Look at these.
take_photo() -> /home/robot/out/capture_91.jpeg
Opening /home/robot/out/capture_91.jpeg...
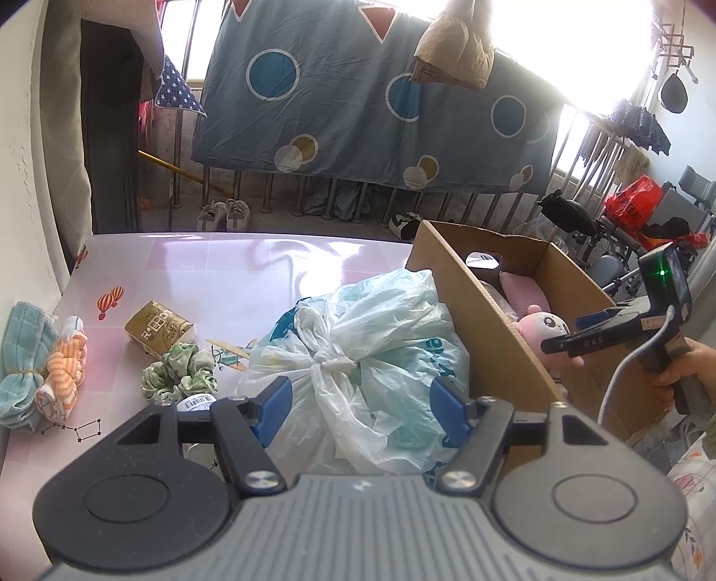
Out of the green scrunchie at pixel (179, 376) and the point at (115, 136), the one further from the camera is the point at (115, 136).
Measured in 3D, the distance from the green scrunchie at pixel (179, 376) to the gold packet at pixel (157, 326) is 7 centimetres.
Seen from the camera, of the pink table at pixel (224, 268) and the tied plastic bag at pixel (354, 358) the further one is the pink table.
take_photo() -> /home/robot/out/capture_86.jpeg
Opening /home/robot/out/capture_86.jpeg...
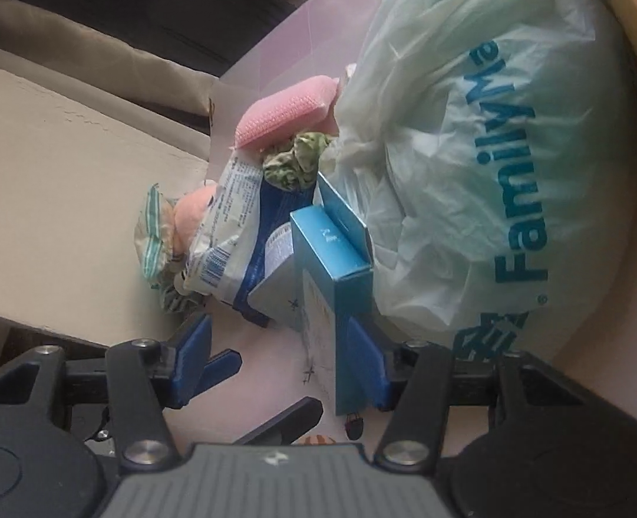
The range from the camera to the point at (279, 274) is 31 centimetres.
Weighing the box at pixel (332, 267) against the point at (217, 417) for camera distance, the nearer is the box at pixel (332, 267).
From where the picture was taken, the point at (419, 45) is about 19 centimetres away.
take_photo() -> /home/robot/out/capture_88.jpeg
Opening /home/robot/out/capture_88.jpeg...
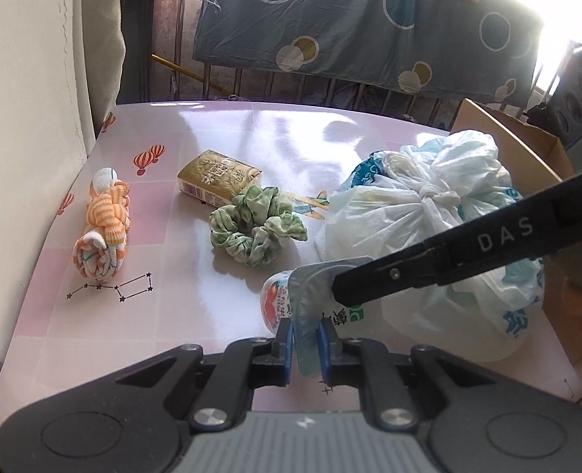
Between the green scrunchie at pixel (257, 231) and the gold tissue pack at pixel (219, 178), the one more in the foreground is the green scrunchie.
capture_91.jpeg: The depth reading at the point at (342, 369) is 27 centimetres.
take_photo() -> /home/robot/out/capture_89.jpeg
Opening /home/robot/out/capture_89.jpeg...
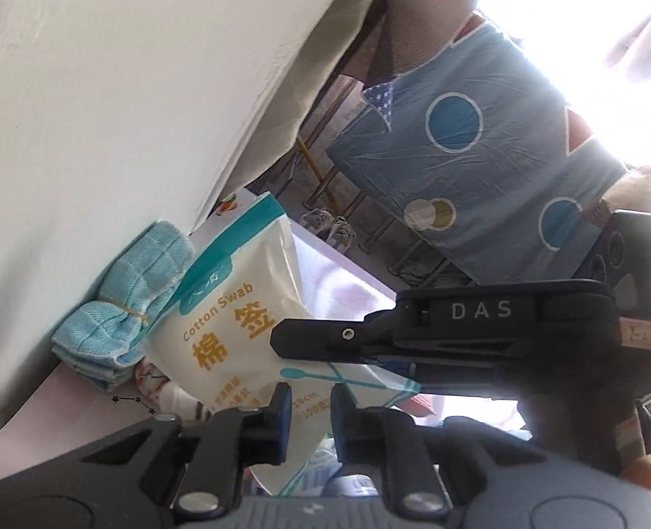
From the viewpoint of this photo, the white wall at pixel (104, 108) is 14 centimetres away.
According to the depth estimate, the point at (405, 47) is 54 centimetres from the camera.
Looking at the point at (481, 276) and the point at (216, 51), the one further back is the point at (481, 276).
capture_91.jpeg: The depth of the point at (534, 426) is 8 centimetres.
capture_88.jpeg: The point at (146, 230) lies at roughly 28 centimetres from the camera.
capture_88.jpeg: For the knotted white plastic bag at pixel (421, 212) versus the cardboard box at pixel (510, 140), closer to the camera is the knotted white plastic bag.
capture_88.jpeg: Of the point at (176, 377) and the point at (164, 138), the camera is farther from the point at (164, 138).
